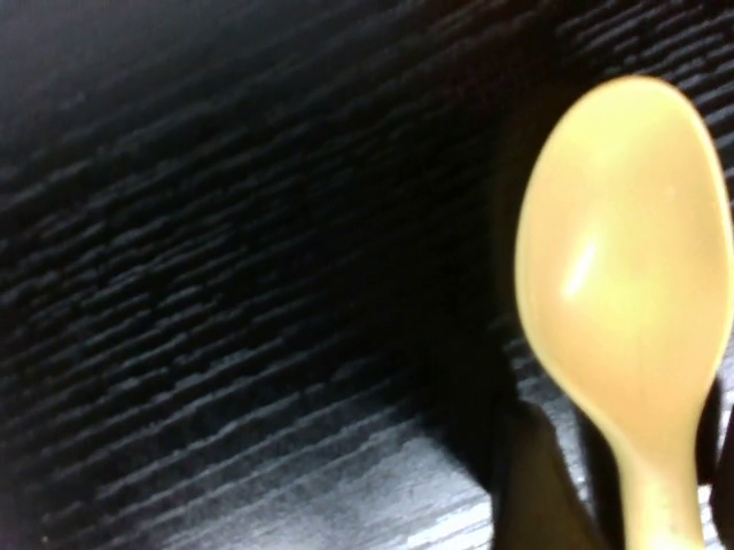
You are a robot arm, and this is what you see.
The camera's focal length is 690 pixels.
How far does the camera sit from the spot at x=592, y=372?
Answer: Estimated at 4.1 inches.
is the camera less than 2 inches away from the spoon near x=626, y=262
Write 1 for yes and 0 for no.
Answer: 0
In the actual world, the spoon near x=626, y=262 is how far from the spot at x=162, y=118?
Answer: Straight line: 3.2 inches.
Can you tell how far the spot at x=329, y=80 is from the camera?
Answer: 4.8 inches, roughly.
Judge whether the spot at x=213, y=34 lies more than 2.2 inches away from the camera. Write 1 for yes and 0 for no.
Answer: 1
